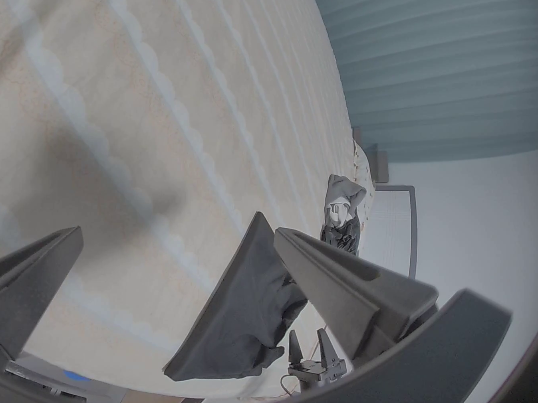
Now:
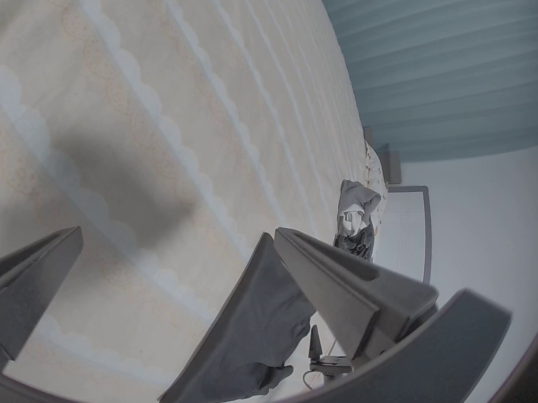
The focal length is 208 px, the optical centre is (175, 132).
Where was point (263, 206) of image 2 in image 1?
[256, 187]
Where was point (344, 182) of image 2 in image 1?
[331, 176]
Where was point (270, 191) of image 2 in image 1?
[263, 175]
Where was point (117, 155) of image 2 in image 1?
[139, 130]
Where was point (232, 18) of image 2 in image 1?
[233, 19]
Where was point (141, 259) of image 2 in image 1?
[155, 223]
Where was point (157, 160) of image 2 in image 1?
[170, 138]
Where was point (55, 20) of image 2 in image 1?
[89, 14]
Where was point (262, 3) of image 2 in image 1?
[259, 6]
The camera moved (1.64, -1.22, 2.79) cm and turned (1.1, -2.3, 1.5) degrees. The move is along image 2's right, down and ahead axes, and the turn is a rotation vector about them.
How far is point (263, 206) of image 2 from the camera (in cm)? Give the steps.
Same point in image 1: (256, 187)
Lens distortion: too large to triangulate
Depth by eye ≈ 22.7 cm
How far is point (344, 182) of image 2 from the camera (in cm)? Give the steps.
Same point in image 1: (331, 176)
Lens distortion: too large to triangulate
Depth by eye ≈ 51.9 cm
